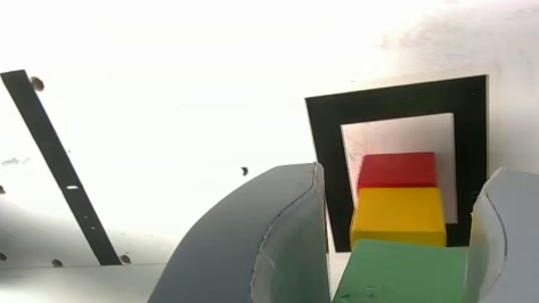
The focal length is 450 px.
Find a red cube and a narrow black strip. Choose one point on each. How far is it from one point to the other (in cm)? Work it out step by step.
Red cube: at (383, 169), depth ~ 24.1 cm
Narrow black strip: at (15, 80), depth ~ 27.6 cm
Offset in the image plane ~ 23.3 cm
Depth offset = 27.6 - 24.1 = 3.5 cm
Straight-line distance = sqrt(offset in the image plane**2 + depth offset**2) = sqrt(23.3**2 + 3.5**2) = 23.6 cm
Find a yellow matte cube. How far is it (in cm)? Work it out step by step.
Pixel: (402, 214)
Edge pixels: (353, 218), (442, 216)
Apparent size = sqrt((442 - 353)**2 + (218 - 216)**2) = 89 px
Real size ~ 4.0 cm
Depth = focal length * real size / apparent size = 450 * 4.0 / 89 = 20.2 cm
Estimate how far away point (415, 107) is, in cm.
24.2
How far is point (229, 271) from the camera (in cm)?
8.2
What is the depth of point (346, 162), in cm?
26.5
